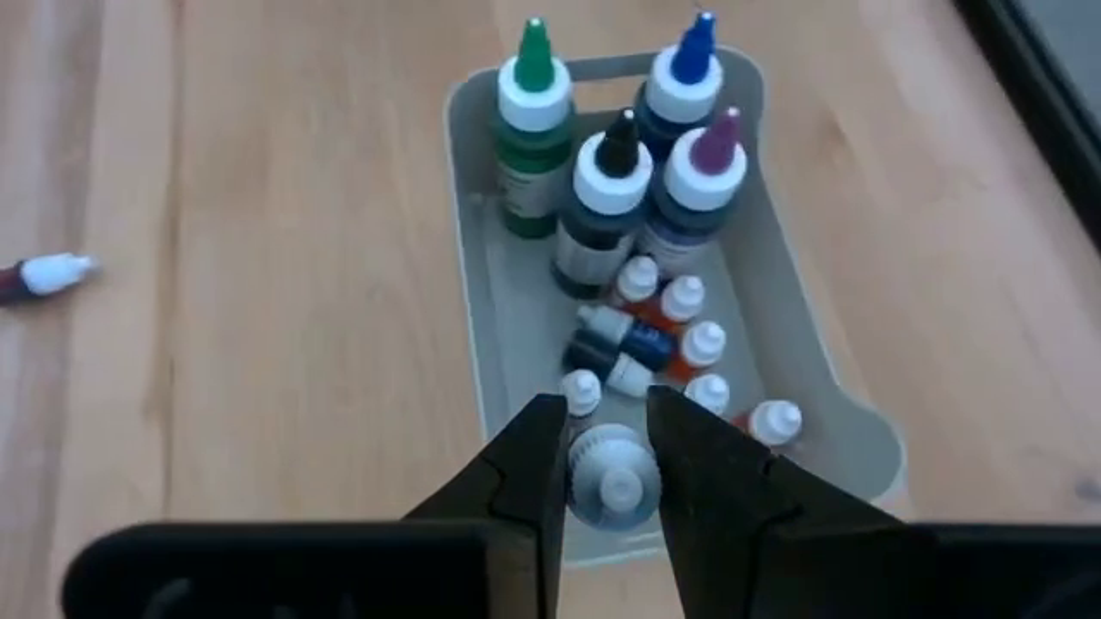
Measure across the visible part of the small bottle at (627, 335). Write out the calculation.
True size ~ 4.8 cm
Edge pixels: (579, 311), (671, 357)
Apparent size = sqrt((671 - 579)**2 + (357 - 311)**2) = 103 px
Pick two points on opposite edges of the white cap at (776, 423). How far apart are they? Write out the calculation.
True size ~ 2.0 cm
Edge pixels: (749, 423), (800, 423)
Apparent size = 800 - 749 = 51 px
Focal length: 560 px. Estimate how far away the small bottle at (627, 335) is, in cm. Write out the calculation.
Distance from the camera = focal length * true size / apparent size = 560 * 4.8 / 103 = 26.1 cm
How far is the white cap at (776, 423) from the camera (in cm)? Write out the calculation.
Distance from the camera = focal length * true size / apparent size = 560 * 2.0 / 51 = 22.0 cm
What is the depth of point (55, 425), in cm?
25.3
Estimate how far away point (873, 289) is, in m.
0.29
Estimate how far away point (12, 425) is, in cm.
25.2
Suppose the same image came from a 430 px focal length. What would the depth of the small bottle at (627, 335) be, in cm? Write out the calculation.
Distance from the camera = focal length * true size / apparent size = 430 * 4.8 / 103 = 20.0 cm
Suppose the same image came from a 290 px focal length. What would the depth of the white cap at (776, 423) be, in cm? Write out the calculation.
Distance from the camera = focal length * true size / apparent size = 290 * 2.0 / 51 = 11.4 cm
